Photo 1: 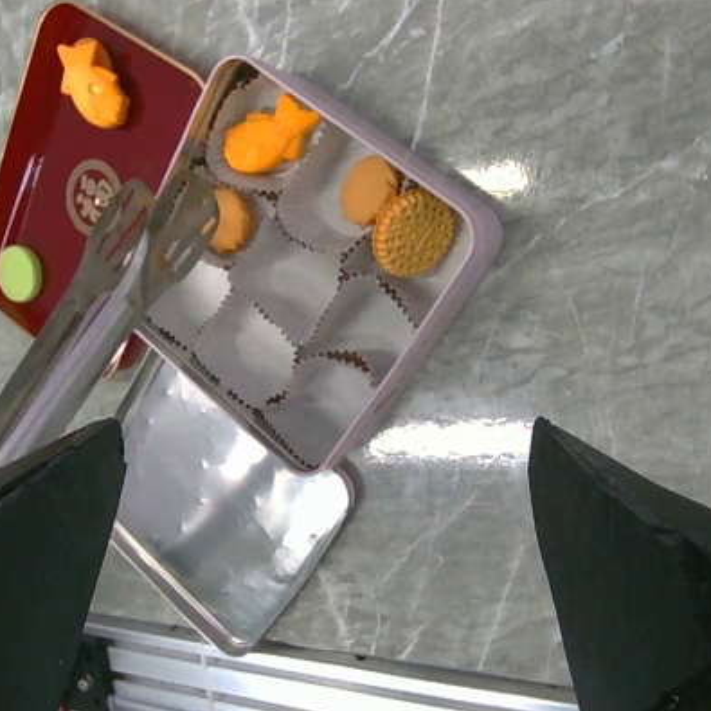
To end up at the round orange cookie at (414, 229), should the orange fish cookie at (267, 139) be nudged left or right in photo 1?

right

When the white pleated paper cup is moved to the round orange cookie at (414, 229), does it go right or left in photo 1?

right

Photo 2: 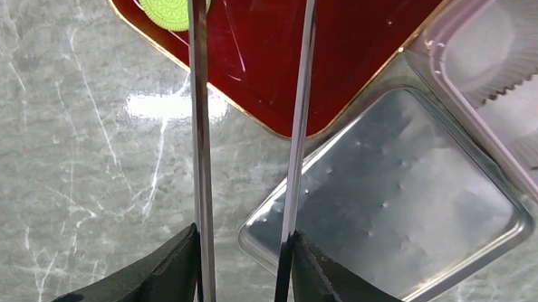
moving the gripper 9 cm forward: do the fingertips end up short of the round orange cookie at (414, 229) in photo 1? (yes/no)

Yes

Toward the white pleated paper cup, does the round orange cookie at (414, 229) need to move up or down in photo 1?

down

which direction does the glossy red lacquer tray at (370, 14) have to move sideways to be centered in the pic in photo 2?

left

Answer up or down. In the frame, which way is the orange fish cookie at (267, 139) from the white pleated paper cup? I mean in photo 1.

up

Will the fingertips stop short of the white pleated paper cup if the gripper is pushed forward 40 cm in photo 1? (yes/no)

No

